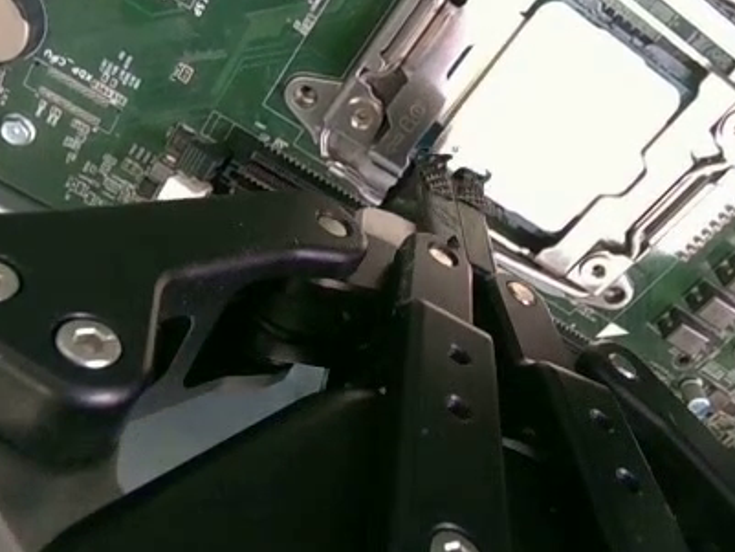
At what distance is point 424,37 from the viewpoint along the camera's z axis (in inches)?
5.84

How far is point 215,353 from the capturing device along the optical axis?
0.104m

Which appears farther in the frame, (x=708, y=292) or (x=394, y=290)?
(x=708, y=292)

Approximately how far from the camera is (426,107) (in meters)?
0.156

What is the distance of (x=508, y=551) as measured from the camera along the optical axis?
0.220ft

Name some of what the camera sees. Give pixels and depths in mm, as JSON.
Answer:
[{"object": "cpu cover", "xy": [416, 28], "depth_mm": 147}]

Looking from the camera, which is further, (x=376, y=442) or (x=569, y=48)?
(x=569, y=48)

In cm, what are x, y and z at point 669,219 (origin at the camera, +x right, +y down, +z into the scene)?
(7.1, -1.3, 16.9)

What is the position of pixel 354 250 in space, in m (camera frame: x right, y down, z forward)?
(-0.002, -0.004, 0.109)

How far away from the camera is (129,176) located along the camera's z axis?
17.8 centimetres

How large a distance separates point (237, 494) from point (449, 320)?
4.1cm

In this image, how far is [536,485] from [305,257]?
0.139 feet

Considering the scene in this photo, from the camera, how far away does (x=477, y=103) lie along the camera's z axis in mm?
154

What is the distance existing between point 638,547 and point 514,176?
0.102 m

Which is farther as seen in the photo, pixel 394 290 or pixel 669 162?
pixel 669 162

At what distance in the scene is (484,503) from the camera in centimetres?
7.1

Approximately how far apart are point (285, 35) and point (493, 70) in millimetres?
46

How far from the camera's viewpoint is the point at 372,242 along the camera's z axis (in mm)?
122
